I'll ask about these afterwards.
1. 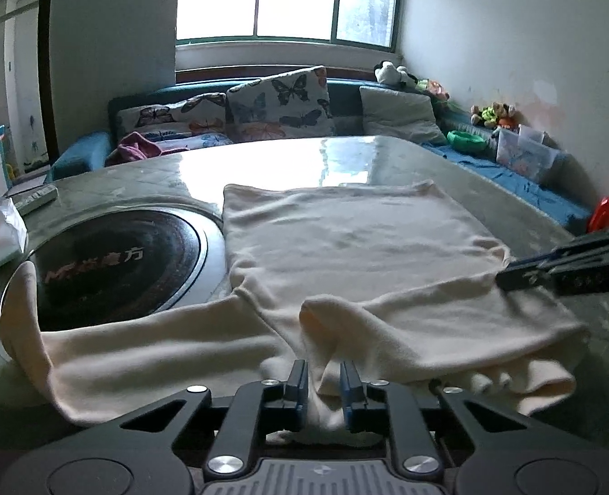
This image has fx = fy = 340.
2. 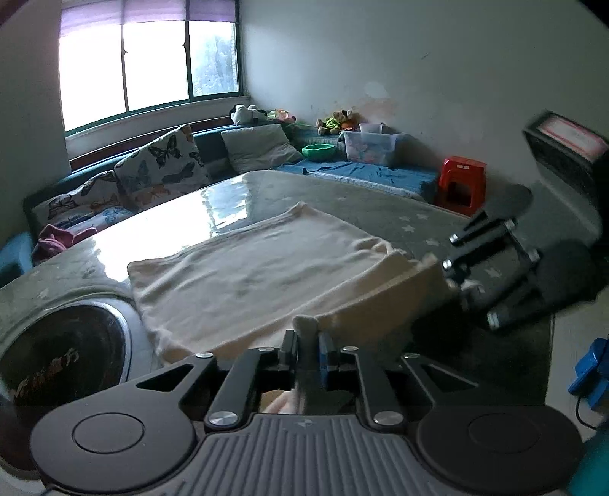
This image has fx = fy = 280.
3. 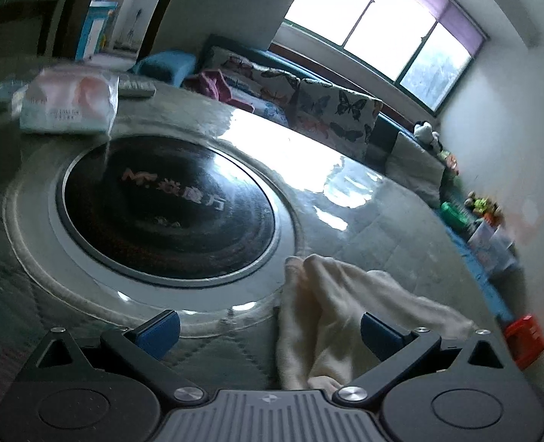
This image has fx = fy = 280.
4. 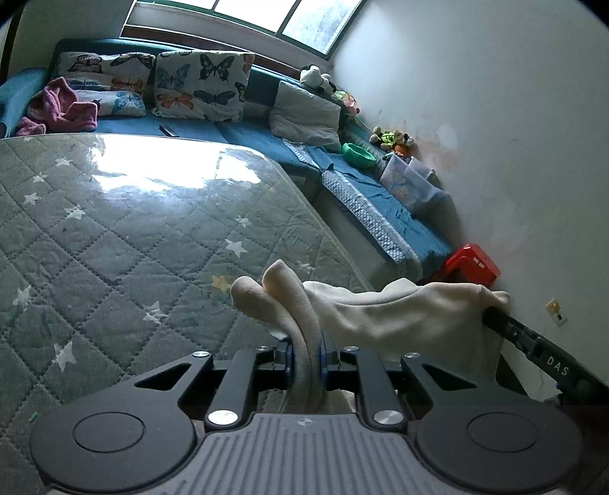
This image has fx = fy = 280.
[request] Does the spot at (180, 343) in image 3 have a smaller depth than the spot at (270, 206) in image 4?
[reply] Yes.
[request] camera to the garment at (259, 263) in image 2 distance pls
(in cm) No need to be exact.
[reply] 32
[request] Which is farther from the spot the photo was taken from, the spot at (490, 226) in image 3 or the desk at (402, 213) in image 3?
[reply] spot at (490, 226) in image 3
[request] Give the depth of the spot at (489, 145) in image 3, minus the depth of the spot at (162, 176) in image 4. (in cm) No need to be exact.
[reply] 166
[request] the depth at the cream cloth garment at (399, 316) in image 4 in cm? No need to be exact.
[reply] 22
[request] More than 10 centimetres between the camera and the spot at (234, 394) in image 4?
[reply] No.
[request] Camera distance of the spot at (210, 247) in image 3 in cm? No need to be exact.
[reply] 24
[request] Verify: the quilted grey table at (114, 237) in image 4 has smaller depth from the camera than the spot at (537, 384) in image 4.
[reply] Yes.
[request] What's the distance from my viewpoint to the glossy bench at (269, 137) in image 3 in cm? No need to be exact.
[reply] 50
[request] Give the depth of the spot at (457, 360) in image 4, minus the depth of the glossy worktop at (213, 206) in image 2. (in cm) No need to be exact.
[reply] -29
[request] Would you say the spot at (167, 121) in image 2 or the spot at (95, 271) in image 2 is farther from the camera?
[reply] spot at (167, 121) in image 2
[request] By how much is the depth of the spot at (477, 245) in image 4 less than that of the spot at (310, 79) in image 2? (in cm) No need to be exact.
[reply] 54
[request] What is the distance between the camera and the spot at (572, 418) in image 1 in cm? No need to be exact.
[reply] 15
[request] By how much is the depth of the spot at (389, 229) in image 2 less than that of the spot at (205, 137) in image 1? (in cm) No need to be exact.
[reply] 122
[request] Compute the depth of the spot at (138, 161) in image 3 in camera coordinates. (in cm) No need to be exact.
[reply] 28
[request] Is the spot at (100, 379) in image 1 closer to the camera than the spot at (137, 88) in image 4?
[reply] Yes.
